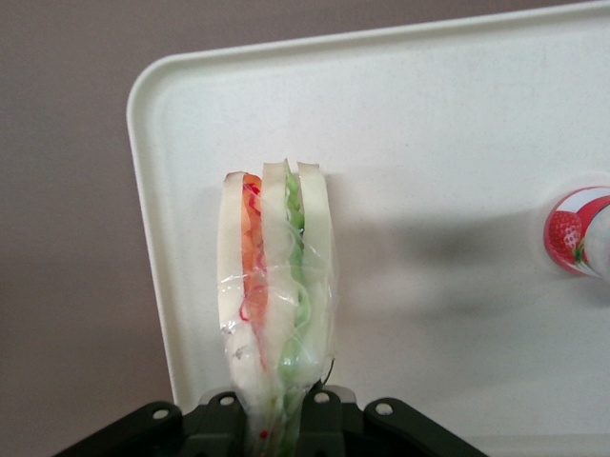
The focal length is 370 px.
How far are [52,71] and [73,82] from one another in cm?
1.4

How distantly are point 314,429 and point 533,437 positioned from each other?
0.214 m

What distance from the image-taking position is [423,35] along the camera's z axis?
19.9 centimetres

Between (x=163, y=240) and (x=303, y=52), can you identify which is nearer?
(x=303, y=52)

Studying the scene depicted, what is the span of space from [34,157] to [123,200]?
63 mm

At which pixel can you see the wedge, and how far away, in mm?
[277,296], 128 mm

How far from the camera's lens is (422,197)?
8.41 inches

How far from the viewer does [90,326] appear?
0.817 ft

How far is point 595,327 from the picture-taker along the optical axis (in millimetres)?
218

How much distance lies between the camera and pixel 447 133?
207 millimetres

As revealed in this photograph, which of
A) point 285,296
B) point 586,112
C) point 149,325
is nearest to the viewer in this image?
point 285,296

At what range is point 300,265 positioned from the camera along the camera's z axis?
138 mm

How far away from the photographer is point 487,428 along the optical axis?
23.5 cm

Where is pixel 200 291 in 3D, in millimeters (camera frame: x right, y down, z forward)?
(-68, 37, 235)

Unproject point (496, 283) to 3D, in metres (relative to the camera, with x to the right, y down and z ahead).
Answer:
(0.112, 0.029, 0.218)

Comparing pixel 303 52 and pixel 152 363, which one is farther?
pixel 152 363

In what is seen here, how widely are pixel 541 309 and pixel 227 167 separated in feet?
0.675

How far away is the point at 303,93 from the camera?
0.210 metres
